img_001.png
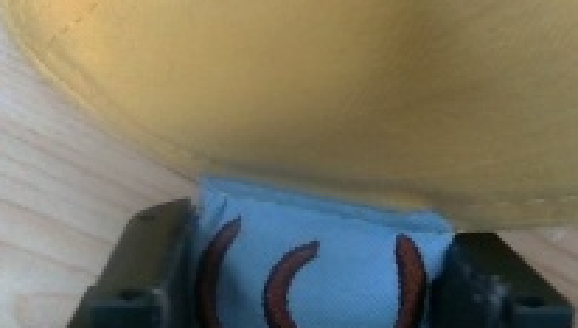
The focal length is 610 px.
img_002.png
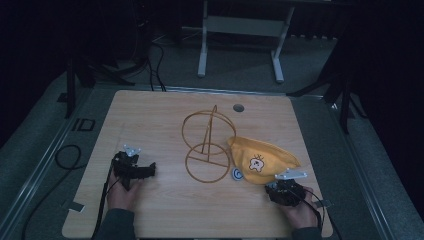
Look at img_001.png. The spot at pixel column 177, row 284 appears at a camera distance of 7.6 cm.
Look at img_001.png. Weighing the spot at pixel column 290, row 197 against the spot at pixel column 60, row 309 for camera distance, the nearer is the spot at pixel column 290, row 197.
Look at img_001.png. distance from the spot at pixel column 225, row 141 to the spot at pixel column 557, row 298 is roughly 4.9 cm
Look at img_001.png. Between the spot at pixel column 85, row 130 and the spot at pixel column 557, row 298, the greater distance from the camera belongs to the spot at pixel column 85, row 130.
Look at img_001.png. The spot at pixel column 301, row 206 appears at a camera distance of 8.2 cm.
